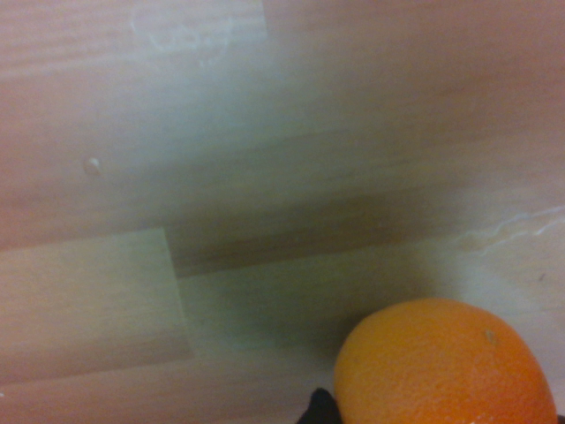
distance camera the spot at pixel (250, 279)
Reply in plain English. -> The spot at pixel (250, 279) is at a depth of 146 mm.
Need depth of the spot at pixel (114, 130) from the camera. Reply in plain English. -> The spot at pixel (114, 130) is at a depth of 131 mm.
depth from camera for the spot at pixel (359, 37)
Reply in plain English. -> Along the camera's viewing axis, the spot at pixel (359, 37) is 125 mm out.
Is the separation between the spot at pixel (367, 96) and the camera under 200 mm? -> yep
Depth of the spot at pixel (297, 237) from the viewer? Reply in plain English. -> Measured from the camera, the spot at pixel (297, 237) is 142 mm away.
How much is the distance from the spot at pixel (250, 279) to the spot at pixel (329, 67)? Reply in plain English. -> Straight-line distance, the spot at pixel (250, 279) to the spot at pixel (329, 67): 59 mm.
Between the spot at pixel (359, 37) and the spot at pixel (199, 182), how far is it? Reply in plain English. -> The straight-line distance between the spot at pixel (199, 182) and the spot at pixel (359, 37) is 52 mm.
